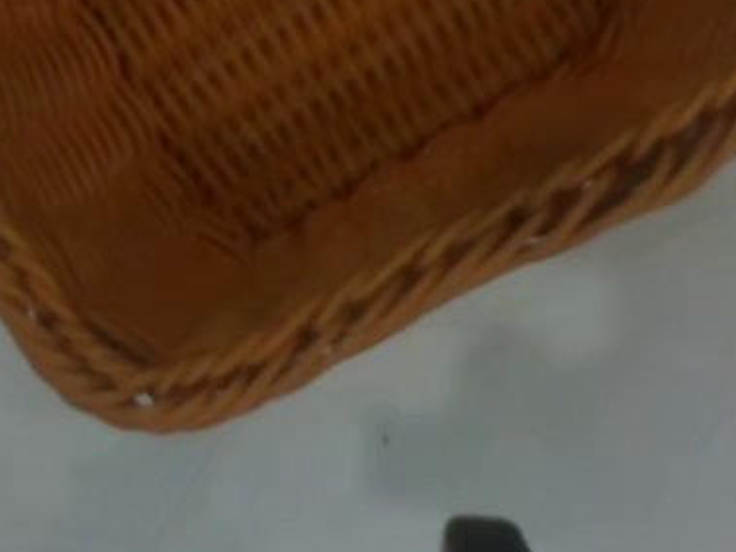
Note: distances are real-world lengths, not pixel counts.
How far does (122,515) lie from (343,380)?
7.6 cm

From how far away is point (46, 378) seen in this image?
241 millimetres

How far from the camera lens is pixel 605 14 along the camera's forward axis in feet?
1.066

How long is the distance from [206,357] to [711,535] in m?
0.164

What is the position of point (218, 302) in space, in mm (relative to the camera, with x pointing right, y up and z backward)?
(-37, -7, -294)

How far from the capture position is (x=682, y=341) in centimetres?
33.4

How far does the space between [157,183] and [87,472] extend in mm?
89

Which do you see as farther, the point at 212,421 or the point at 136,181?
the point at 136,181

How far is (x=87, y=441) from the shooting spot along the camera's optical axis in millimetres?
341

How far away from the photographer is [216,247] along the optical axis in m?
0.323

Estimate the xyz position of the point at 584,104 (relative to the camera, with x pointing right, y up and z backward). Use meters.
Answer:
(0.052, 0.041, -0.296)

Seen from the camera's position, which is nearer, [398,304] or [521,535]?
[398,304]

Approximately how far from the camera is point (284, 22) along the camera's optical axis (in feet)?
1.083

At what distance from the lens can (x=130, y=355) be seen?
24.4 centimetres

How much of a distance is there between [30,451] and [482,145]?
15.6 cm

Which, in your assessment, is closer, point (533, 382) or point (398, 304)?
point (398, 304)

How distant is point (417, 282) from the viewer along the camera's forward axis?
0.787 feet

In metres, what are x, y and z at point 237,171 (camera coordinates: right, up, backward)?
(-0.036, 0.029, -0.332)

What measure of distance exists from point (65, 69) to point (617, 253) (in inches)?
6.20

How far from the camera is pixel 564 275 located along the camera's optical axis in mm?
336
